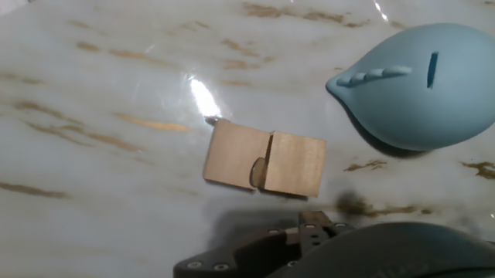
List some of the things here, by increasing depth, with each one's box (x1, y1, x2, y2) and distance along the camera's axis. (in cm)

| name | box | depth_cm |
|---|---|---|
| light blue piggy bank | [326, 23, 495, 151] | 25.8 |
| wooden block | [203, 119, 270, 190] | 28.9 |
| wooden block | [265, 131, 326, 197] | 29.6 |

